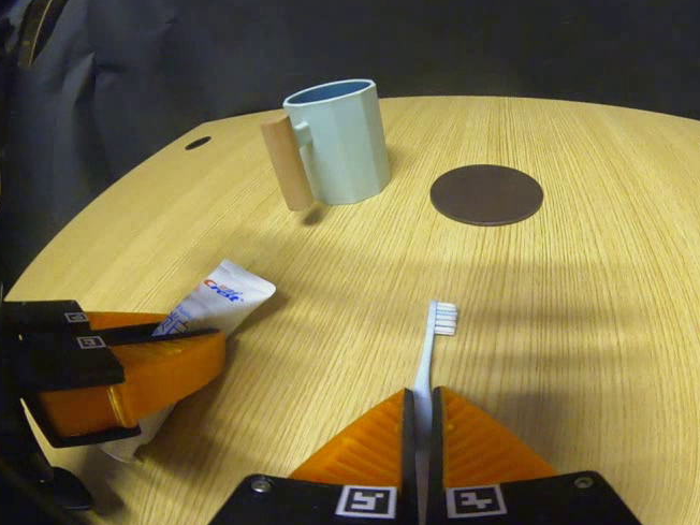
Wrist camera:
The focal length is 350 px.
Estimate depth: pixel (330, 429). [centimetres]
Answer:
Estimated at 14.9 centimetres.
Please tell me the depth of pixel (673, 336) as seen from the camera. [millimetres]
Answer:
Close to 120 millimetres.
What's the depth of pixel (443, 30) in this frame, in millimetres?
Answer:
The depth is 368 millimetres.
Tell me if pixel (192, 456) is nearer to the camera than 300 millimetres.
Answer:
Yep.
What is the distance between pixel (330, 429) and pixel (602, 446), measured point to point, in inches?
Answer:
About 5.0 inches apart.
